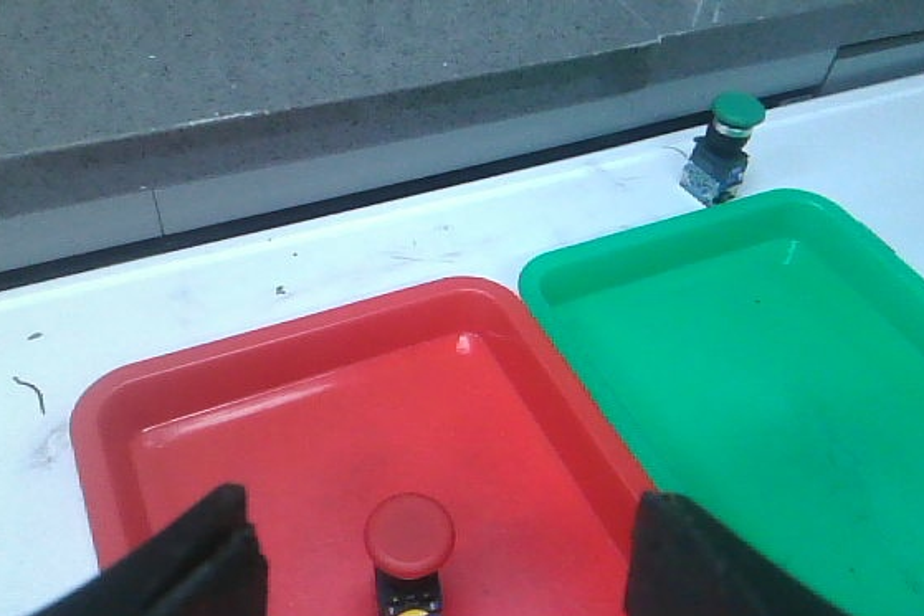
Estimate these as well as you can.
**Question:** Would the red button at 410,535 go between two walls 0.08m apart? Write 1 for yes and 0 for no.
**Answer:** 1

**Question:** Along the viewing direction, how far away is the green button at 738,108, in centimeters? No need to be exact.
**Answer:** ~59cm

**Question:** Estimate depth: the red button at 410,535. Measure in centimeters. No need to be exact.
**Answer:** ~34cm

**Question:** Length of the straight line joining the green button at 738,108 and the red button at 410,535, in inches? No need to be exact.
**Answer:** ~16in

